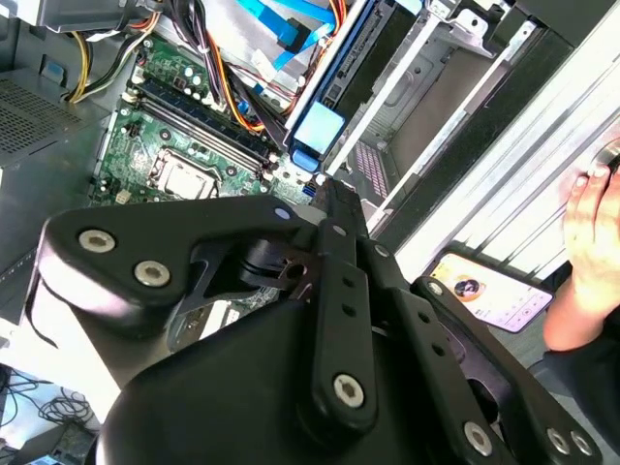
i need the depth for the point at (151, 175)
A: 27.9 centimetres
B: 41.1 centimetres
B

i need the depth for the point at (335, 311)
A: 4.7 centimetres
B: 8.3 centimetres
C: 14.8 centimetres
B

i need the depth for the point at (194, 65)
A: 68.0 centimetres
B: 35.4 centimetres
B

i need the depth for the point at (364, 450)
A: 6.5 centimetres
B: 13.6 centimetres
A

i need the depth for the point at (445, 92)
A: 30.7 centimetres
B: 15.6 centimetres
A

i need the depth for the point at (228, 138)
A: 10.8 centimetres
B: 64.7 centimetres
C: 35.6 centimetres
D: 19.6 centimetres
C

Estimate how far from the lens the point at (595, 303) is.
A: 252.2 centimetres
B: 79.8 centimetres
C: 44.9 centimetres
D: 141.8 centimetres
C

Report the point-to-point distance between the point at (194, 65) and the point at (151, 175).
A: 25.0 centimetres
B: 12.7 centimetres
B

